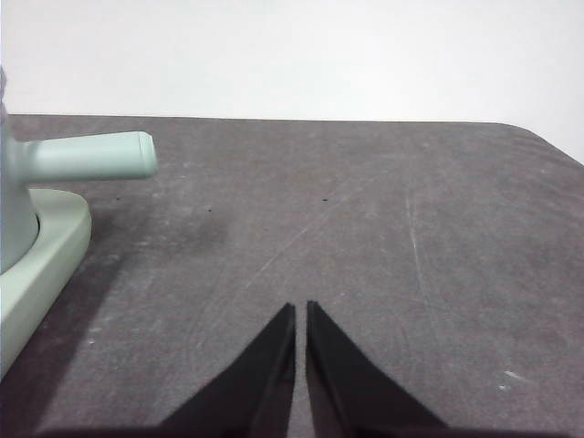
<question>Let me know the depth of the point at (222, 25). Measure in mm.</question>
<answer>626 millimetres.</answer>
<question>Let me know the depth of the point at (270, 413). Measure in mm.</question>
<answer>81 millimetres.</answer>
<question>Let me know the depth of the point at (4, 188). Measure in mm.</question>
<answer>242 millimetres.</answer>
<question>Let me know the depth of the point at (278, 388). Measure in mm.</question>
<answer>87 millimetres.</answer>
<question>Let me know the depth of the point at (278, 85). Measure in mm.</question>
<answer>673 millimetres.</answer>
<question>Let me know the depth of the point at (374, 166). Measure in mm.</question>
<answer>544 millimetres.</answer>
